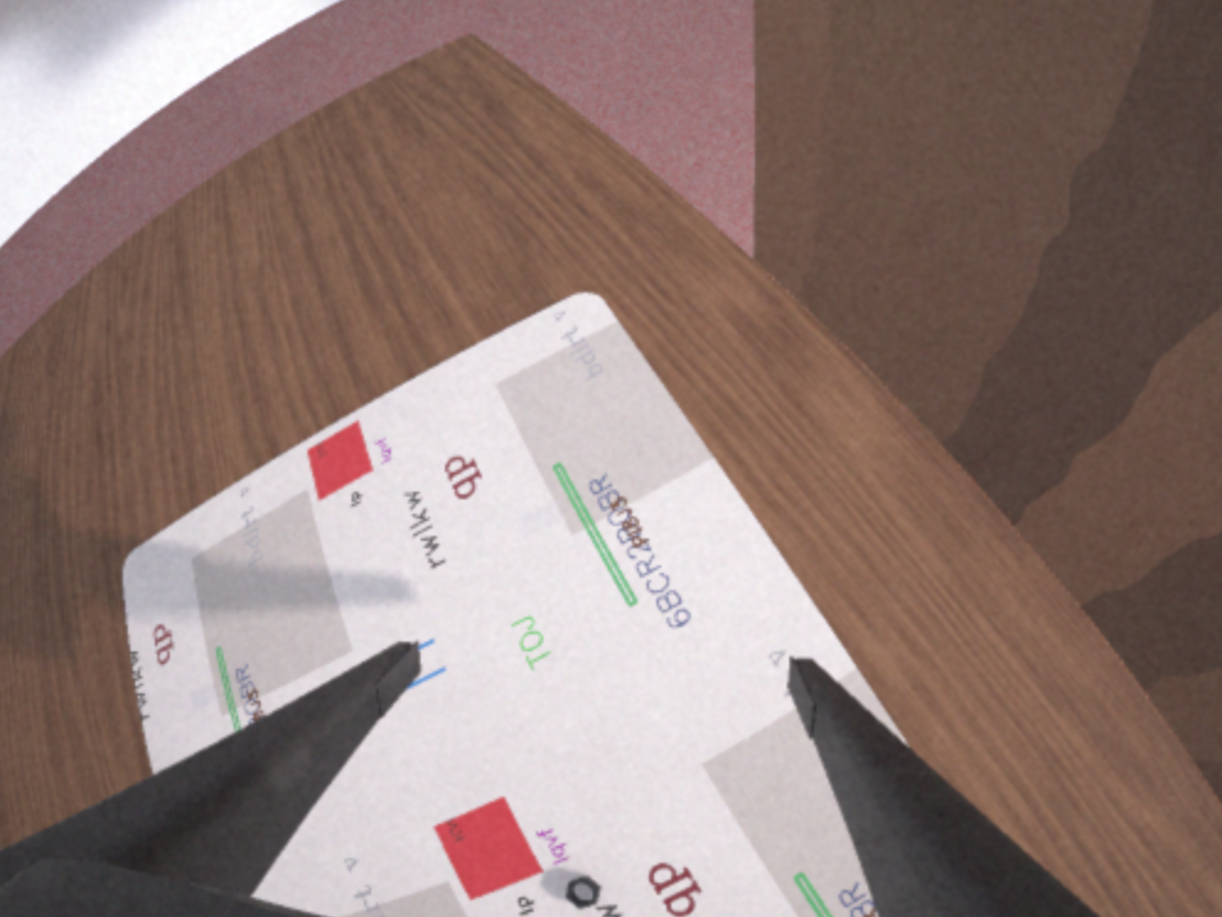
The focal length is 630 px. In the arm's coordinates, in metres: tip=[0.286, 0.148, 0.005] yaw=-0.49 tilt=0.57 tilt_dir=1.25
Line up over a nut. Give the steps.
Nut: pixel (576, 901)
Going straight down, the gripper lands at: (640, 697)
Error right in the picture ≈ -0.017 m
Error up in the picture ≈ -0.069 m
Picture right, in the arm's axes = (cos(yaw), sin(yaw)) = (cos(-0.49), sin(-0.49)) = (0.882, -0.471)
Picture up, in the arm's axes = (-sin(yaw), cos(yaw)) = (0.471, 0.882)
Move = error right × picture right + error up × picture up = -0.017 × (0.882, -0.471) + (-0.069) × (0.471, 0.882) = (-0.047, -0.053) m
Goal = tip + move = (0.286, 0.148) + (-0.047, -0.053) = (0.239, 0.095) m
Length of the move = √((-0.047)² + (-0.053)²) = 0.071 m
Lined up already (within 0.02 m)? 0.071 ≥ 0.02, so no
